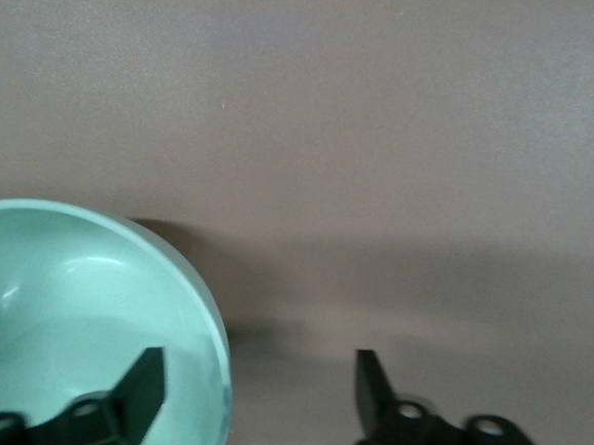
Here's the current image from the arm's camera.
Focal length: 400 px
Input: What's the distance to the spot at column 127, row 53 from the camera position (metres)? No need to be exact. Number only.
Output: 0.17
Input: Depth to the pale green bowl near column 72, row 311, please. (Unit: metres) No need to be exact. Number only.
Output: 0.18
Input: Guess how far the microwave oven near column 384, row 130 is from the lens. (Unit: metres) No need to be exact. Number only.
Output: not in frame
